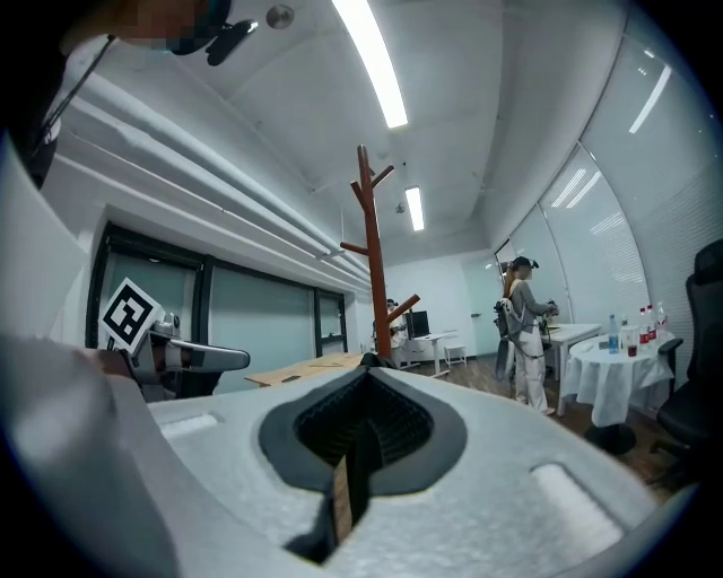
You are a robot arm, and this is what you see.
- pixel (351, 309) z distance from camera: 12.3 ft
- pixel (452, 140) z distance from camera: 6.3 ft
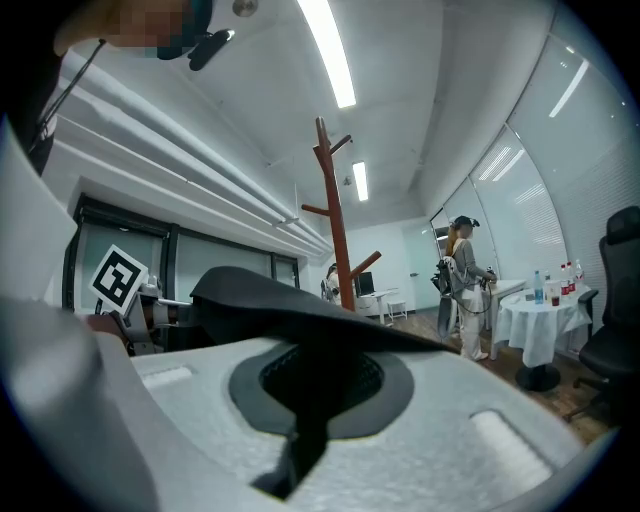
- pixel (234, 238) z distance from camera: 6.1 ft
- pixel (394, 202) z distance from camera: 13.8 ft
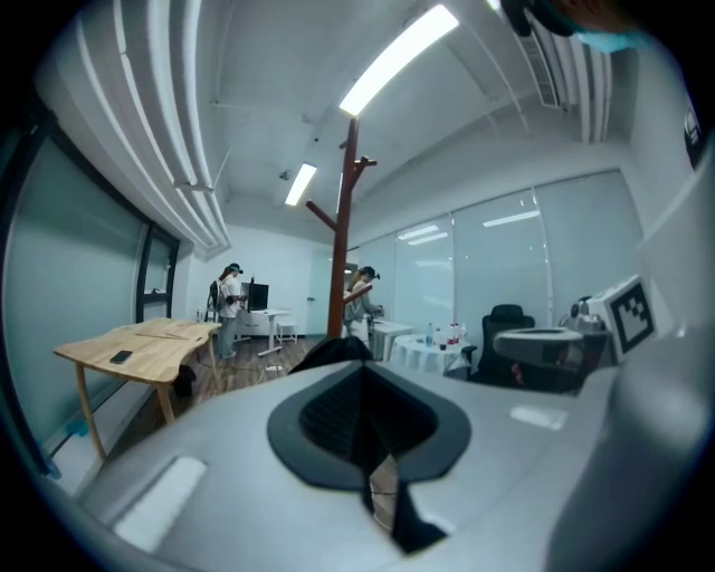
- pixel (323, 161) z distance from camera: 8.8 ft
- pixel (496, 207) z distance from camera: 5.7 ft
